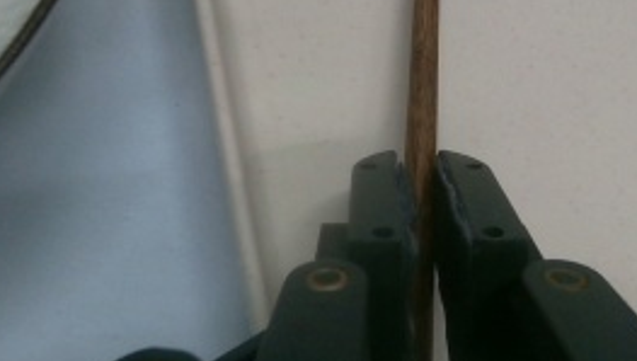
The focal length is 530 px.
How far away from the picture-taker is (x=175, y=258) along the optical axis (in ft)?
0.339

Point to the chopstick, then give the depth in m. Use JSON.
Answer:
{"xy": [422, 30], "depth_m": 0.127}

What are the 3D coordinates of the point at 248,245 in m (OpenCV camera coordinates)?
(-0.014, 0.013, 0.106)

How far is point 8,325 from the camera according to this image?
3.70 inches

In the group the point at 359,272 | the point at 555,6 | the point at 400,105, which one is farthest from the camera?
the point at 555,6

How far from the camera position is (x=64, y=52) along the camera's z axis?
109mm

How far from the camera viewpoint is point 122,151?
106mm

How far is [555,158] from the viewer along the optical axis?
0.131m

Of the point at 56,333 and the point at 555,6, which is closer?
the point at 56,333

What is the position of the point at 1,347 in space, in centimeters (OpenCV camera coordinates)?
(-5.2, 2.8, 9.3)

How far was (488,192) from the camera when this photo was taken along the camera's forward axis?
84 millimetres

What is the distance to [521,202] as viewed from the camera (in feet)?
0.408

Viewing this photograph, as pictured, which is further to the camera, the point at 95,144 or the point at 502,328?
the point at 95,144

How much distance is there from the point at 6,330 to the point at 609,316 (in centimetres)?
9.3

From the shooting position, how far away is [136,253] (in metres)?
0.102

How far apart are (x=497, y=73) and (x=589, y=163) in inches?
1.35

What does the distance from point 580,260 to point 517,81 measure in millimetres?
49
